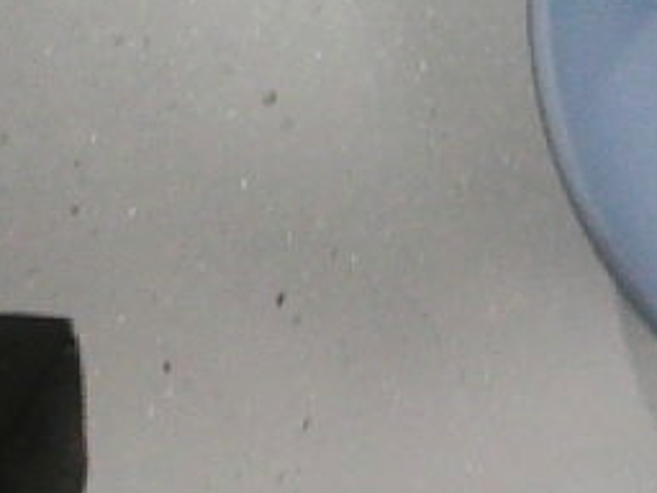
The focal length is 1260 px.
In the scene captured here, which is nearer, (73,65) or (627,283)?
(627,283)

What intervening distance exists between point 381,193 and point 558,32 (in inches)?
2.59

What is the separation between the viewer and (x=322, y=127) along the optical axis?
23.9cm

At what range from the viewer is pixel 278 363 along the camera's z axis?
0.784 ft

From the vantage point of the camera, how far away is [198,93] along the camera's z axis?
244 mm

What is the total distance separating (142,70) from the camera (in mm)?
246

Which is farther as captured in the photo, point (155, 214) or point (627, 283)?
point (155, 214)

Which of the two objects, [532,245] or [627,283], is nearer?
[627,283]

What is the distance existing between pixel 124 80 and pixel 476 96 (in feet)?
0.221

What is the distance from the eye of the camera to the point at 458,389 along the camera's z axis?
233 mm

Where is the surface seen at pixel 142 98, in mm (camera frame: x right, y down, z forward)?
(-35, -28, 246)

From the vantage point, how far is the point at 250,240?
0.241m

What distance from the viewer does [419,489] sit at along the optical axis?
0.233 m

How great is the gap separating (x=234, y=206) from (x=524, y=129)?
5.6 centimetres

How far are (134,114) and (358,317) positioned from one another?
0.189ft

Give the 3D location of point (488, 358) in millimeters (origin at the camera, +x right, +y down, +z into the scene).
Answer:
(29, 21, 232)

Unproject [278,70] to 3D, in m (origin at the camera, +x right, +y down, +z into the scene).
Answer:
(-0.010, -0.033, 0.241)

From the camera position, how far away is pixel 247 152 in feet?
0.792

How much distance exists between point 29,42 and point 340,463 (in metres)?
0.099

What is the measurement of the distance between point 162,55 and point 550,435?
10.2 centimetres

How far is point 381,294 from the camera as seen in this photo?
0.236 m
